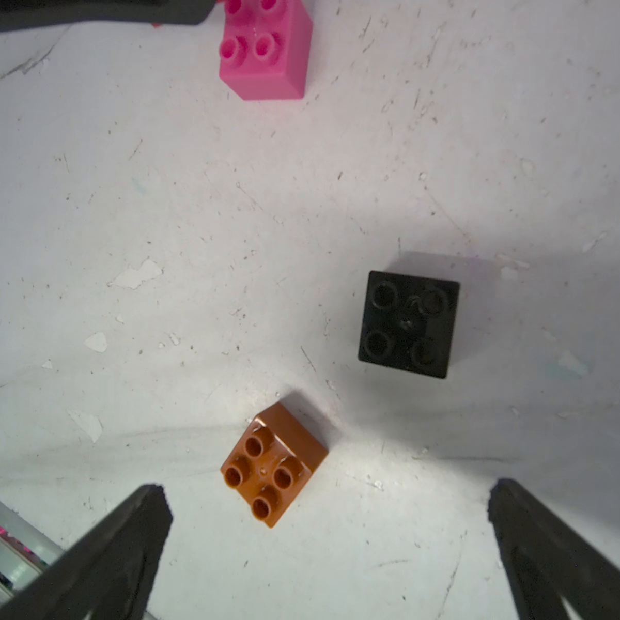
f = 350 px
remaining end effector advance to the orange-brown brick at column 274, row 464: 3.7 cm
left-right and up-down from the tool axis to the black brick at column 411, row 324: right by 2.9 cm and up by 2.7 cm
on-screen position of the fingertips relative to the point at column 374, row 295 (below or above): below
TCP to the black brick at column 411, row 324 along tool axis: 4.3 cm
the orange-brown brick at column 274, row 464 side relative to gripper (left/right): left
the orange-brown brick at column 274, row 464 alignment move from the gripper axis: left by 2.1 cm and down by 3.0 cm
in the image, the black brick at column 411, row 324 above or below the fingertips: above
